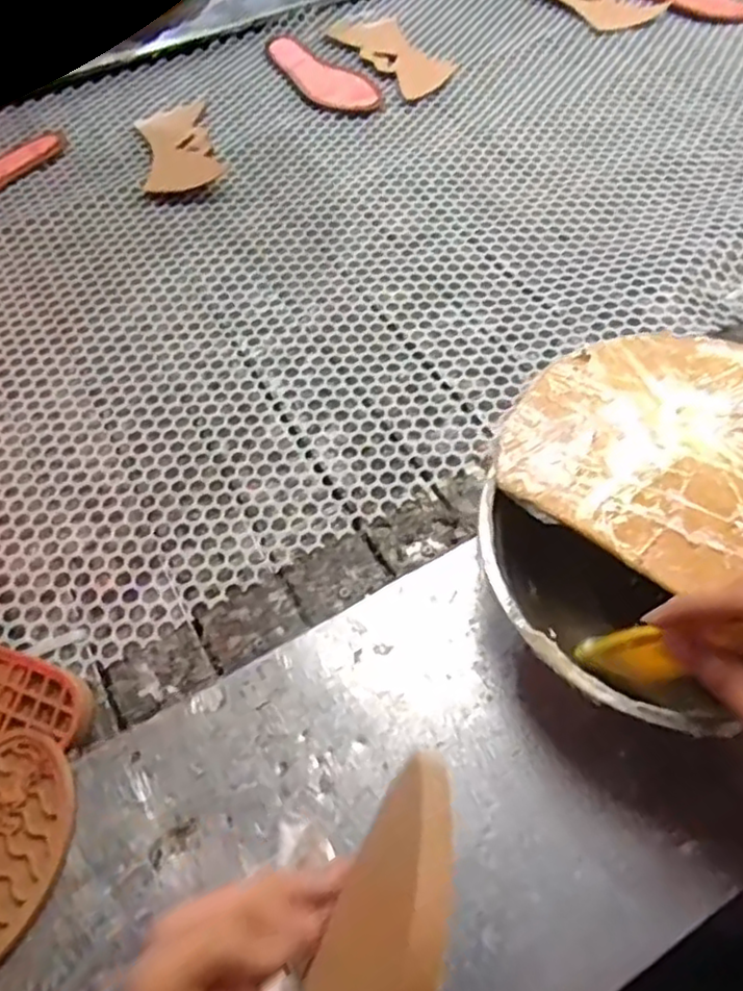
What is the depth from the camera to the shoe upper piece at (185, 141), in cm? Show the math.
Edge pixels: (161, 110), (186, 193)
True size across the view ≈ 10.0 cm
Apparent size = √((186 − 161)² + (193 − 110)²) = 87 px
Focal length ≈ 690 px
Depth = focal length × true size / apparent size = 690 × 10.0 / 87 = 79.3 cm
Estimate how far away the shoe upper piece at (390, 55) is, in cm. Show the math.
Edge pixels: (339, 22), (429, 95)
True size across the view ≈ 15.1 cm
Apparent size = √((429 − 339)² + (95 − 22)²) = 116 px
Depth = focal length × true size / apparent size = 690 × 15.1 / 116 = 89.8 cm
